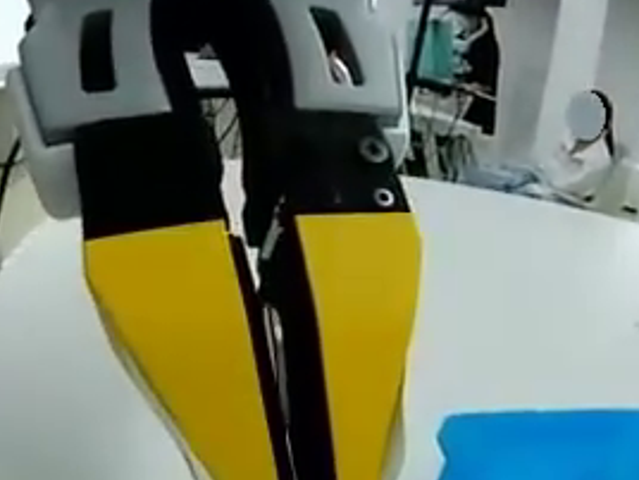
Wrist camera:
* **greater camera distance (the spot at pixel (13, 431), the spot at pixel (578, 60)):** spot at pixel (578, 60)
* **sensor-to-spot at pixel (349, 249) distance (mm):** 76
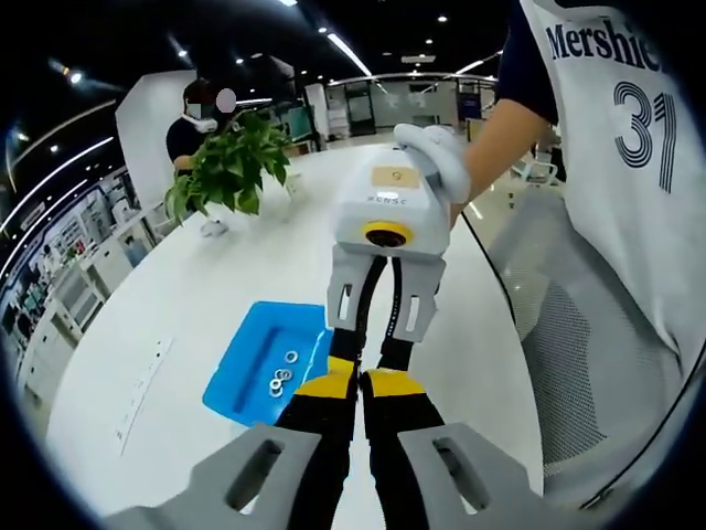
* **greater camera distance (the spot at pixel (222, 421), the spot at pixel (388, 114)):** spot at pixel (388, 114)
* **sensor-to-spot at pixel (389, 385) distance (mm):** 93
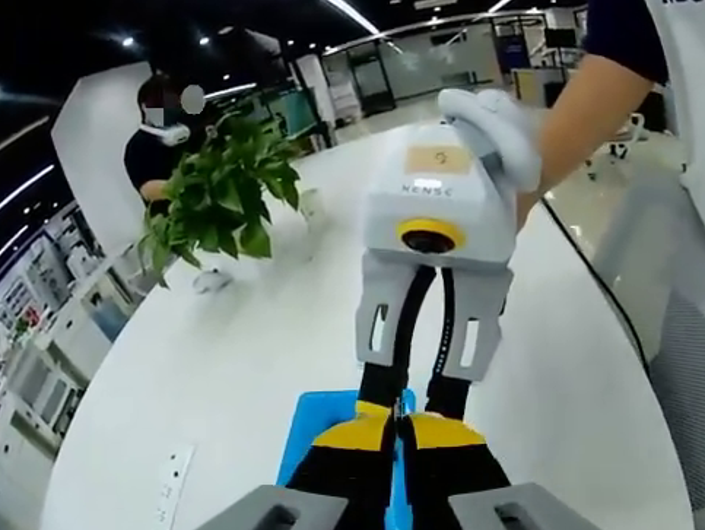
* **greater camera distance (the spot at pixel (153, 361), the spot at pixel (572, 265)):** spot at pixel (153, 361)
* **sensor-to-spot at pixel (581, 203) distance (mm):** 1660
